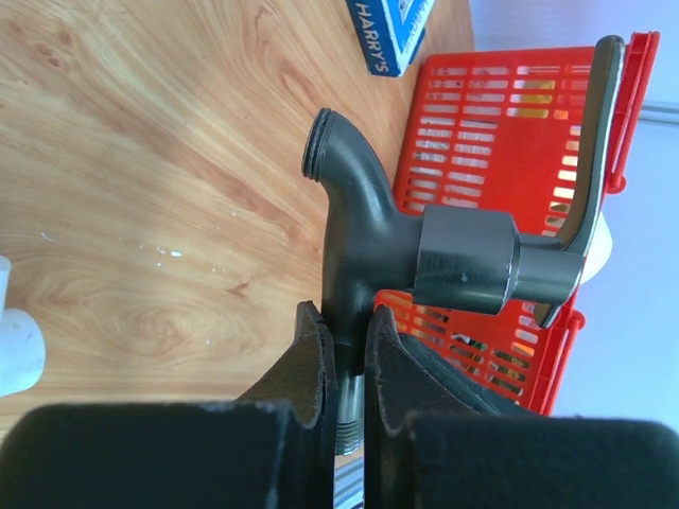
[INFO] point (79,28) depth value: 20 cm
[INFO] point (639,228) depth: 76 cm
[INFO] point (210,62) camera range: 27 cm
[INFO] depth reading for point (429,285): 12 cm
